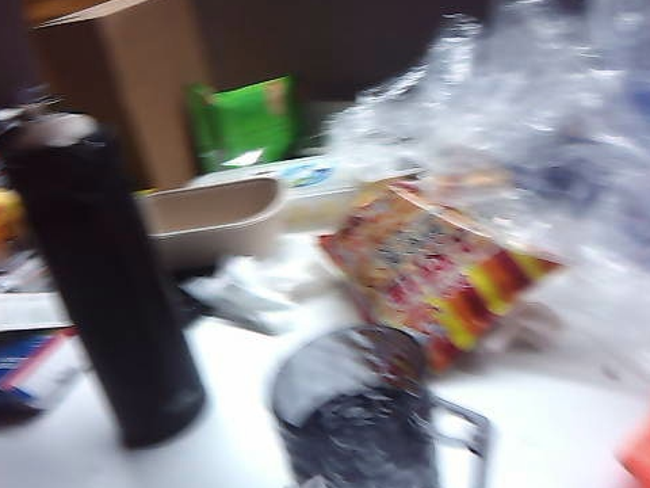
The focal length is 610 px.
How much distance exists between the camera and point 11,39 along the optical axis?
1.277 m

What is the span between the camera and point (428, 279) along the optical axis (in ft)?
1.386

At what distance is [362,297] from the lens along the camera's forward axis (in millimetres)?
449

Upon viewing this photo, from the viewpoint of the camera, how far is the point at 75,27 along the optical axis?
638 millimetres

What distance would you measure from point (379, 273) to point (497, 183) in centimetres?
10.8

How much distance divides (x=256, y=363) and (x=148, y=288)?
0.425ft

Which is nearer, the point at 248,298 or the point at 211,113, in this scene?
the point at 248,298

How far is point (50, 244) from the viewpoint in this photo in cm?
33.5

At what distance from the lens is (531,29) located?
1.456 ft

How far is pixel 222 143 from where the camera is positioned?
30.24 inches

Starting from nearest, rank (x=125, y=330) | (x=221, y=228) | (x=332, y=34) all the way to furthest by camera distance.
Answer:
(x=125, y=330) → (x=221, y=228) → (x=332, y=34)

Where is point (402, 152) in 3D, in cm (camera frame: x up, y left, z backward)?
(8.9, -7.6, -60.4)

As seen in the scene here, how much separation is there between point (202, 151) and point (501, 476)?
0.563m

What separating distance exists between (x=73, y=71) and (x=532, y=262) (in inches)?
20.38

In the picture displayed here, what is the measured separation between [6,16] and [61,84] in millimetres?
711

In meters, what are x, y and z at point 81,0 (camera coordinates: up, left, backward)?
(0.307, 0.307, -0.800)

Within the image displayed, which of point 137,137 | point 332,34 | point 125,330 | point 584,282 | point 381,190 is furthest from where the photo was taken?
point 332,34

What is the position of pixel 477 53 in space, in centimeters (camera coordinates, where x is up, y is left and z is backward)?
(14.8, -11.9, -48.4)

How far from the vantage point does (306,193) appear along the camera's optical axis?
652 mm

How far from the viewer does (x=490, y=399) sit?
0.382m

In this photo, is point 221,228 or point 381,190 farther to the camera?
point 221,228

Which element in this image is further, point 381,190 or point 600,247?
point 381,190

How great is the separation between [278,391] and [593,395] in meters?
0.201
